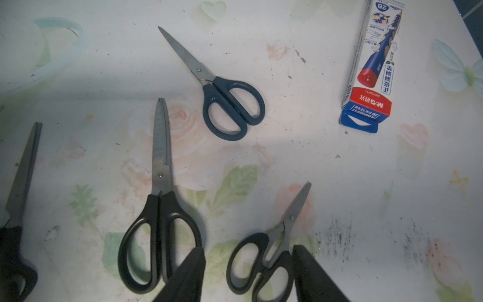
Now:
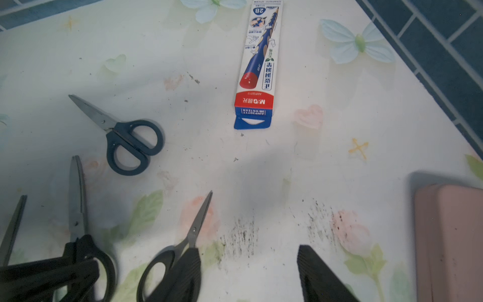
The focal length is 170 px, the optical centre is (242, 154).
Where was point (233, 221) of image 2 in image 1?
[330, 219]
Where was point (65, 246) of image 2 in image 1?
[146, 198]
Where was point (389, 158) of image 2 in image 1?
out of view
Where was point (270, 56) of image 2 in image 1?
[391, 60]
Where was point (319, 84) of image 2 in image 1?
[427, 105]
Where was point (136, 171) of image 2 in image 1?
[234, 136]
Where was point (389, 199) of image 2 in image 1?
[482, 241]
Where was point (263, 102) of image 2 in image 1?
[381, 105]
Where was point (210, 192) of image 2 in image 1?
[308, 183]
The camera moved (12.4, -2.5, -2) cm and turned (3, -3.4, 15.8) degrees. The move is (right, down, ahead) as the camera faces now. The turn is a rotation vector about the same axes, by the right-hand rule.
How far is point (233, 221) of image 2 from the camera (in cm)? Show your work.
Match in image 1: (330, 219)
Lens distortion: small, but non-square pixels can throw off triangulation
Estimated depth ≈ 18.3 cm
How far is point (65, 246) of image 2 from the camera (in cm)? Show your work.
Match in image 1: (146, 198)
Lens distortion: small, but non-square pixels can throw off triangulation
Estimated depth ≈ 17.8 cm
